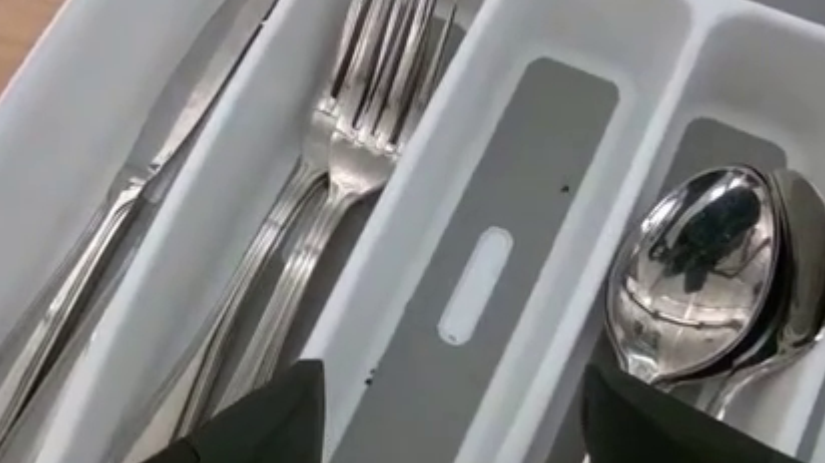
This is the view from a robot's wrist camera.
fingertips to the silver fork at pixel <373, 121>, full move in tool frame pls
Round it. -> left by 0.02 metres, up by 0.03 metres, forward by 0.12 metres
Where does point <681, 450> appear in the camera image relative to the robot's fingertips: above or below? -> below
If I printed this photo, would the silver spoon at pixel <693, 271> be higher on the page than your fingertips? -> yes
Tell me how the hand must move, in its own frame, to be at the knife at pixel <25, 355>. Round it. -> left by 0.13 metres, down by 0.05 metres, forward by 0.10 metres
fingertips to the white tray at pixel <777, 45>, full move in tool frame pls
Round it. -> right by 0.10 metres, up by 0.05 metres, forward by 0.11 metres
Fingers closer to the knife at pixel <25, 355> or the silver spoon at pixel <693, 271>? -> the silver spoon
